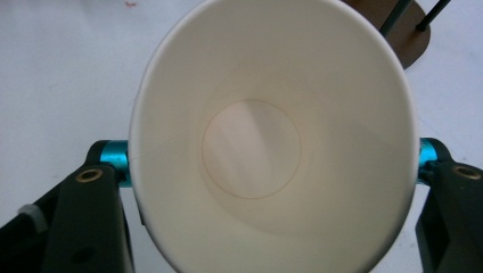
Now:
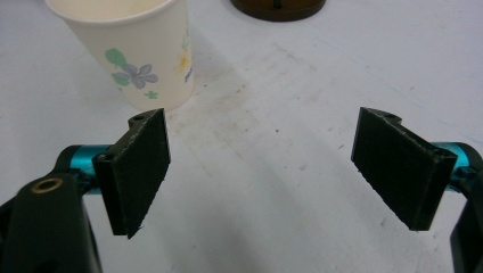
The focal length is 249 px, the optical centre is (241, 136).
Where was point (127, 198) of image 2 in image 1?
on the gripper
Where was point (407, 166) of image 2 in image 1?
on the gripper
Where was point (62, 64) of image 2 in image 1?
[115, 110]
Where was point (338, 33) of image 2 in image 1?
[434, 103]
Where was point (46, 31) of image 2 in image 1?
[96, 58]
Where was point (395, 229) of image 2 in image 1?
out of view
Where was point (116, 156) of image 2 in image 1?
on the gripper
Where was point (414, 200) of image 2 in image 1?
on the gripper
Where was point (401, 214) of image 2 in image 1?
on the gripper
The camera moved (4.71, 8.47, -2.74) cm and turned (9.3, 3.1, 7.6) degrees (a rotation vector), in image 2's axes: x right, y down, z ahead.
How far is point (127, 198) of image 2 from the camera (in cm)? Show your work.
In image 1: it moves with the camera, so can't triangulate
Estimated depth ~ 7.2 cm
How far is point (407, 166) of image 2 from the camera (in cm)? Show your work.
In image 1: it moves with the camera, so can't triangulate
Estimated depth ~ 7.8 cm
